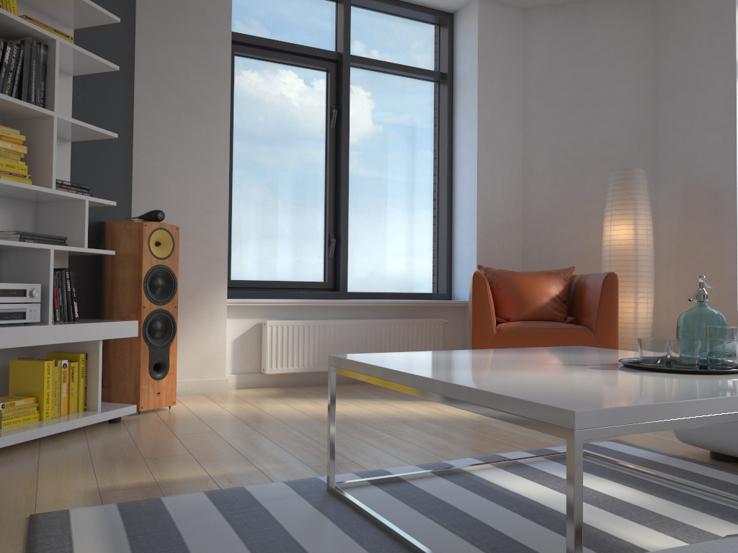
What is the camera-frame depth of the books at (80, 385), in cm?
305.2
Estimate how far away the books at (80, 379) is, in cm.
302.4
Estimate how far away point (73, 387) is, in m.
2.98
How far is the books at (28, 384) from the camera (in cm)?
282.7
